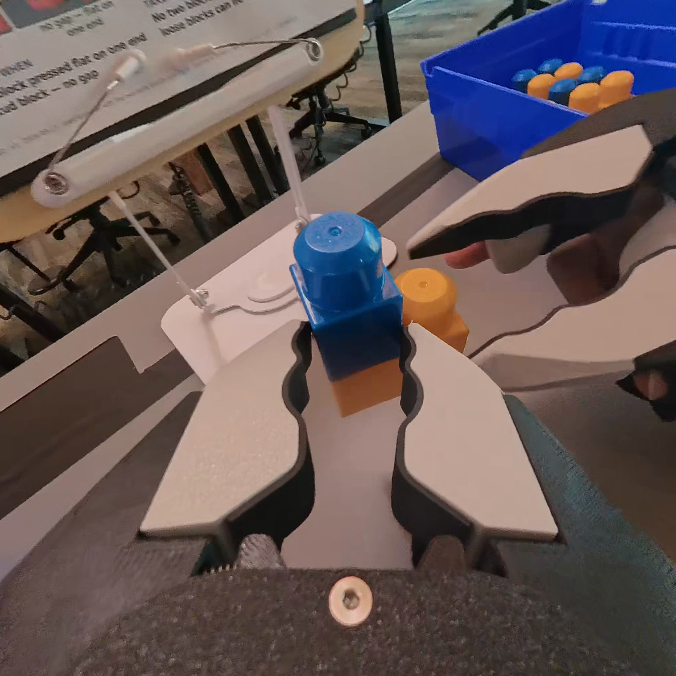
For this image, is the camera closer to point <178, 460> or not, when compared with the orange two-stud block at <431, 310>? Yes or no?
Yes
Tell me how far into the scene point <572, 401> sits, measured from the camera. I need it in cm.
Point <572, 401> sits about 21.4 centimetres away.
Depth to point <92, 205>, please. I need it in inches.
That's 75.1 inches.
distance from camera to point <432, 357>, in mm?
About 106 millimetres from the camera.
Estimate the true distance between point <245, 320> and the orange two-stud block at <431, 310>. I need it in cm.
approx 25.0 centimetres
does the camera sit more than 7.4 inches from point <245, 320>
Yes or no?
Yes
